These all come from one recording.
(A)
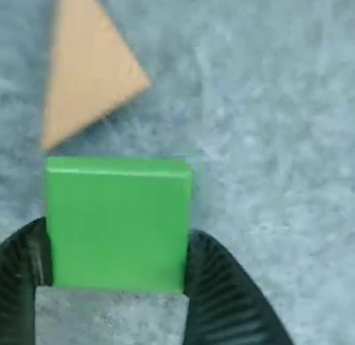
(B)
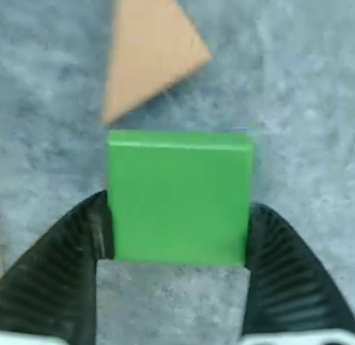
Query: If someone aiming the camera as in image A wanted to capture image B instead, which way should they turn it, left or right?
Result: left
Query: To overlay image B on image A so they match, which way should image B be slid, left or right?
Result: left
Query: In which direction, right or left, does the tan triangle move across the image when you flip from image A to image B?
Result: right
